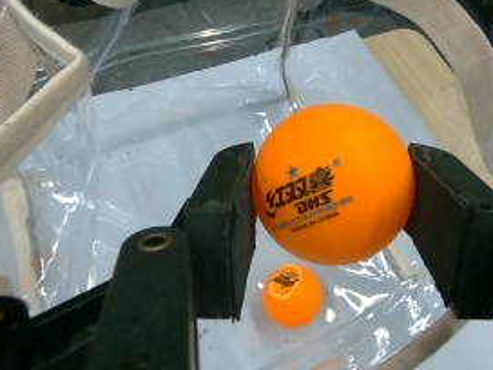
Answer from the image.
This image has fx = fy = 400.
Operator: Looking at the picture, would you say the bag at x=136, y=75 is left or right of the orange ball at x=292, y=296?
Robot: Left.
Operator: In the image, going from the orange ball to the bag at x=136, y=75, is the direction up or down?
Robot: Up.
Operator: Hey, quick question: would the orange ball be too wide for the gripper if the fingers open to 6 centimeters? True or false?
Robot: False.
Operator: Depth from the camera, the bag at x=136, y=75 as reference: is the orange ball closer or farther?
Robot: Closer.
